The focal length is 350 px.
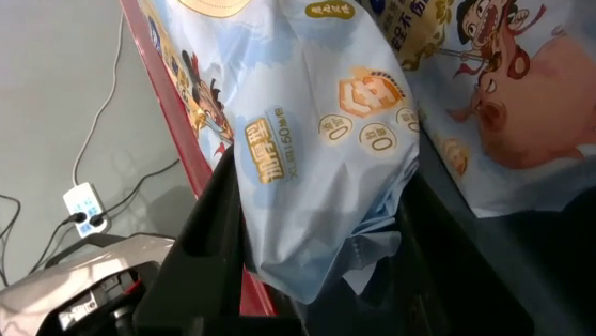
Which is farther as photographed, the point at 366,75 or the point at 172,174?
the point at 172,174

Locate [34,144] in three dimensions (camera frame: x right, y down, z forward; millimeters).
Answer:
(-964, -84, 1220)

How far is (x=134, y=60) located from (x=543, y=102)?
1450 millimetres

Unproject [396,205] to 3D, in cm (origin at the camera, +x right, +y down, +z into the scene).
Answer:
(2.7, 1.0, 9.6)

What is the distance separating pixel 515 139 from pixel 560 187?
0.134 feet

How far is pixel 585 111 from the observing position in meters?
0.123

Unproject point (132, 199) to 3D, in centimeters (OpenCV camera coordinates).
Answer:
(-55.8, 10.7, 115.0)

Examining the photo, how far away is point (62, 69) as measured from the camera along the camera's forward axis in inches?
51.92

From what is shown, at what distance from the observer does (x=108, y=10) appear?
4.596 feet

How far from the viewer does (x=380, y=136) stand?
0.098m

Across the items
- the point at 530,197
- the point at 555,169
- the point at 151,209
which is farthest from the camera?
the point at 151,209

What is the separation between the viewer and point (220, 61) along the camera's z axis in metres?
0.113

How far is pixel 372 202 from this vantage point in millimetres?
93

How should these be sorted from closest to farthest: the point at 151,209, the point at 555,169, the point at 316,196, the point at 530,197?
the point at 316,196, the point at 555,169, the point at 530,197, the point at 151,209

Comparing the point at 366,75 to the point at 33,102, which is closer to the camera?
the point at 366,75

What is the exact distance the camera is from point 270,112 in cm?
9.6

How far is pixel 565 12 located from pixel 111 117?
1378 millimetres

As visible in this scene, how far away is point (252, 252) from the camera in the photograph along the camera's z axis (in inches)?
3.48

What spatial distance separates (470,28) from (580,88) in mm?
54

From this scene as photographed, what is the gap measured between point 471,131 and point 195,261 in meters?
0.148

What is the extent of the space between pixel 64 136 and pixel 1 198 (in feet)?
0.965

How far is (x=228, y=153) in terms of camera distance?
10.8cm

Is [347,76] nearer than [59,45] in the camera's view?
Yes
